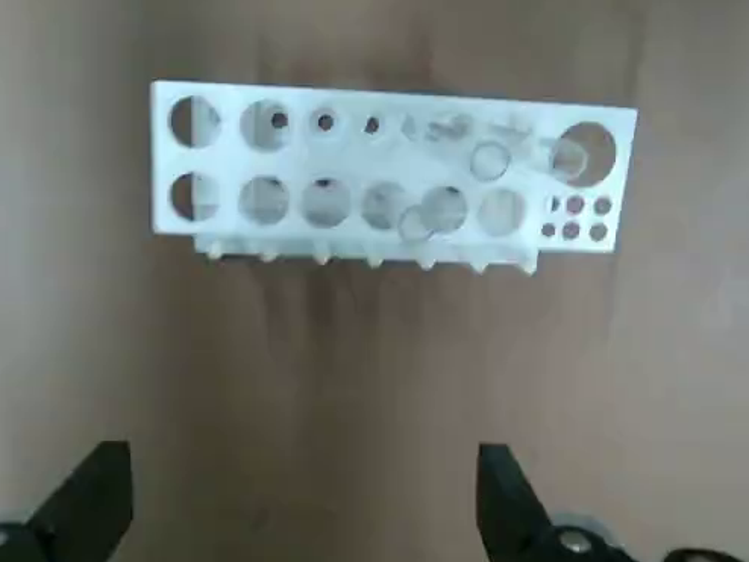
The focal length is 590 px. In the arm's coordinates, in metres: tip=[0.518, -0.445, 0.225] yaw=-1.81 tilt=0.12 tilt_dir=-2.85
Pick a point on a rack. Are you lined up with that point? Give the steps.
Rack: pixel (305, 177)
Where the gripper would land: (310, 257)
Offset right in the image: about -0.001 m
Offset up in the image: about 0.059 m
Image right, in the arm's axes = (cos(yaw), sin(yaw)) = (cos(-1.81), sin(-1.81)) = (-0.237, -0.972)
Image up, in the arm's axes = (-sin(yaw), cos(yaw)) = (0.972, -0.237)
Move = offset right * image right + offset up * image up = -0.001 * (-0.237, -0.972) + 0.059 * (0.972, -0.237) = (0.058, -0.013) m
New position = tip + move = (0.518, -0.445) + (0.058, -0.013) = (0.576, -0.458) m
Length of the move = sqrt(0.058^2 + (-0.013)^2) = 0.059 m
Lined up (within 0.02 m)? 0.059 >= 0.02, so no
